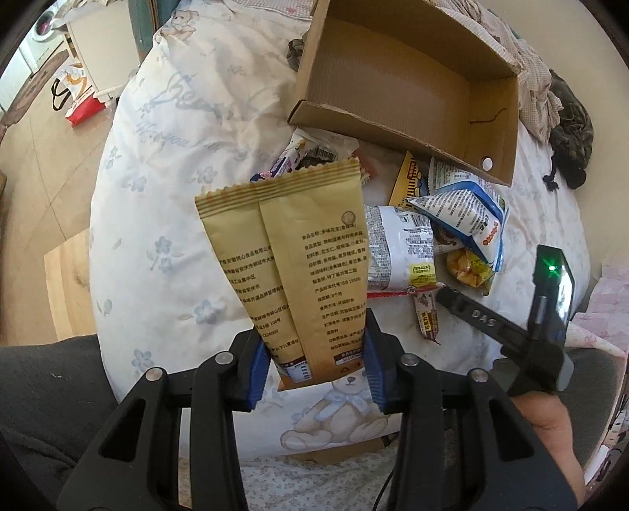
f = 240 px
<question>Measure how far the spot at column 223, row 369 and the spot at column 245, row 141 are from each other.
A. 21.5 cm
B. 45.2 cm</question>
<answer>A. 21.5 cm</answer>
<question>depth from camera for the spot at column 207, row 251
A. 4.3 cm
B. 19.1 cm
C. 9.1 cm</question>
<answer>B. 19.1 cm</answer>
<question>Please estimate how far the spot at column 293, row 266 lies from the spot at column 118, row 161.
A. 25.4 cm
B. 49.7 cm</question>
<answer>A. 25.4 cm</answer>
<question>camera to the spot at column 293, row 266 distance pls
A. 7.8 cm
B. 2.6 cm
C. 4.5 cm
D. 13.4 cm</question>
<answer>A. 7.8 cm</answer>
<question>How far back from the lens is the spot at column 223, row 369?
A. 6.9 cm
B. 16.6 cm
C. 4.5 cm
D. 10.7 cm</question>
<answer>A. 6.9 cm</answer>
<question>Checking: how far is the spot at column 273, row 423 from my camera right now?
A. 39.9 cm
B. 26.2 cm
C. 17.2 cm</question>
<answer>C. 17.2 cm</answer>
